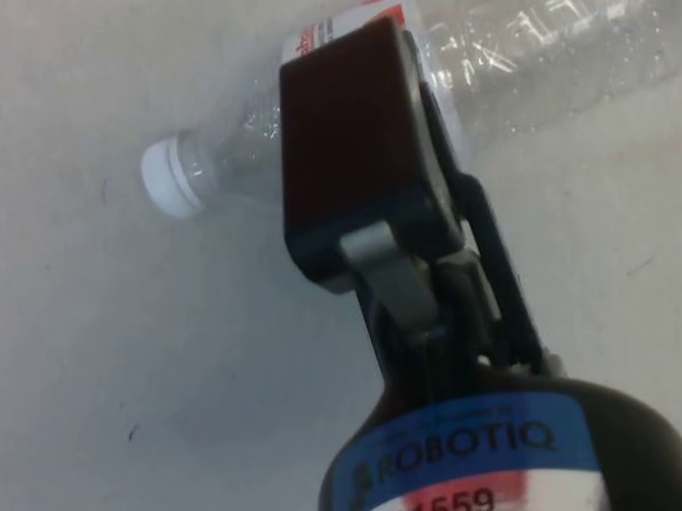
(1) the spot at (x=265, y=190) vs the spot at (x=208, y=430), which is further away
Solution: the spot at (x=208, y=430)
(2) Which is at a greater distance from the camera, the spot at (x=35, y=335) or the cap at (x=171, y=175)?
Solution: the spot at (x=35, y=335)
(3) From the camera's point of view, which is nearer: the spot at (x=245, y=411) or the spot at (x=446, y=111)?
Solution: the spot at (x=446, y=111)
(4) Can you tell how far the spot at (x=565, y=216) is from the camera?
Solution: 37.1 cm
(5) What's the spatial distance between the cap at (x=171, y=175) and the spot at (x=565, y=216)?
Solution: 18.5 cm
(6) camera to the spot at (x=84, y=432) distance pls
Solution: 46.3 cm
